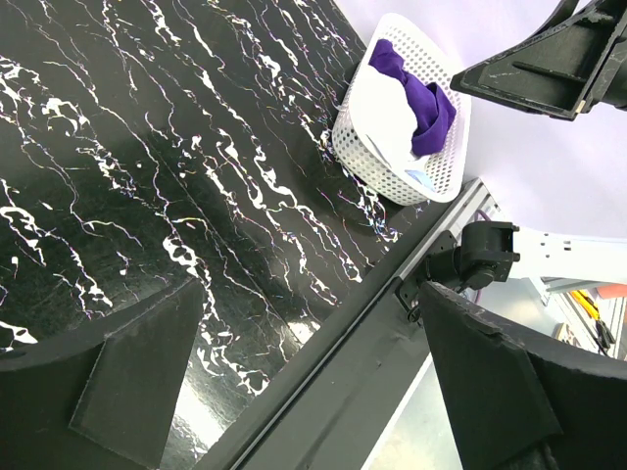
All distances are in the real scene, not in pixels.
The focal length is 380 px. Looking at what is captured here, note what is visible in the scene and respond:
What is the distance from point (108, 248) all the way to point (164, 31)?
0.31 meters

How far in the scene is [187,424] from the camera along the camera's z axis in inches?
14.96

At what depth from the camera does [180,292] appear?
0.13 metres

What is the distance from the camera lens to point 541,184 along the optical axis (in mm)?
786

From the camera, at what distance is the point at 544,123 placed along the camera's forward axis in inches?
28.44

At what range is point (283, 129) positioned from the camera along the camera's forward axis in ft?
1.88

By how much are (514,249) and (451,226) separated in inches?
8.68

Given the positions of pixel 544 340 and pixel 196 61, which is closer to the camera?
pixel 544 340

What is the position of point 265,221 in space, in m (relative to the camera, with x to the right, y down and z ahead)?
(-0.065, -0.022, 0.505)

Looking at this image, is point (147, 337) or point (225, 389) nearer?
point (147, 337)

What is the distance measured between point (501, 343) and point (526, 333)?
0.01m

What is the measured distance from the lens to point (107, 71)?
449mm

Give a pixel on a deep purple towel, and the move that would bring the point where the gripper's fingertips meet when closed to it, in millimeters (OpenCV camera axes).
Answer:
(428, 97), offset (203, -269, 524)

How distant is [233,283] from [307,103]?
331 mm

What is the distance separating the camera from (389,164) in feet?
1.80

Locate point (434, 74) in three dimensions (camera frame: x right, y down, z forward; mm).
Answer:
(243, -334, 773)

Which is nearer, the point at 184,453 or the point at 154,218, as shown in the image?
the point at 184,453

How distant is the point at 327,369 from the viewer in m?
0.49

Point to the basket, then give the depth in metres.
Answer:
(355, 148), 0.564 metres
